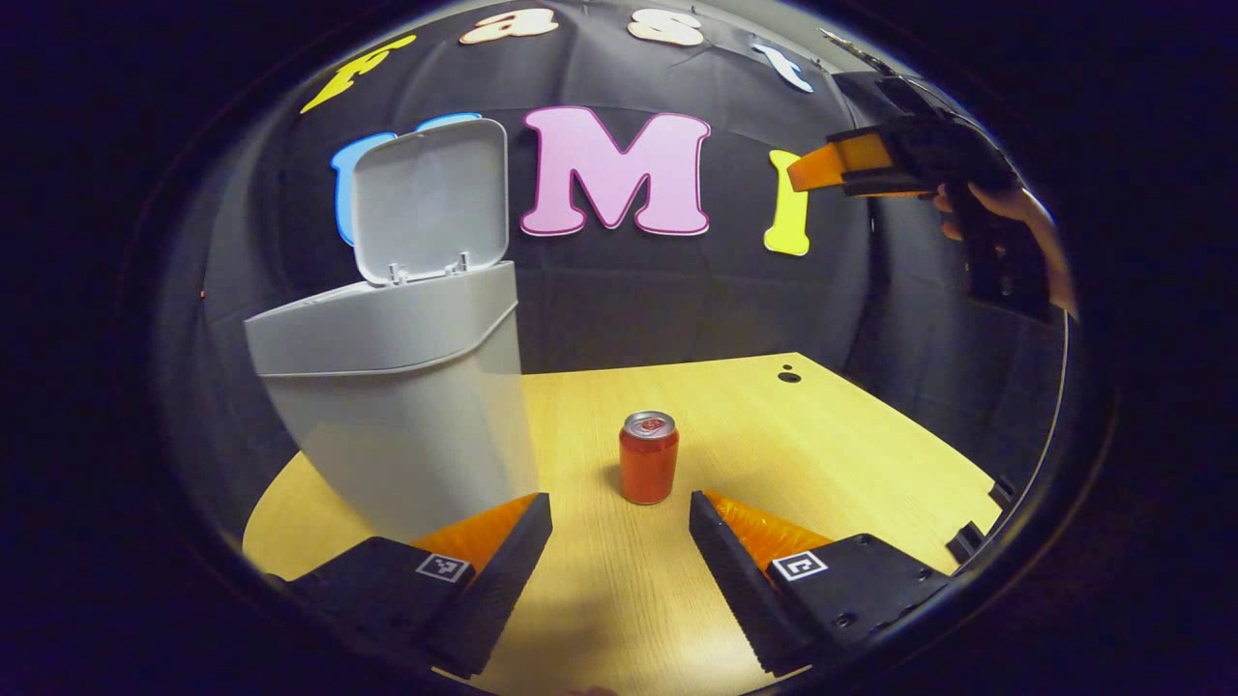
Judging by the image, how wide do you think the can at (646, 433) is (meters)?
0.06 m

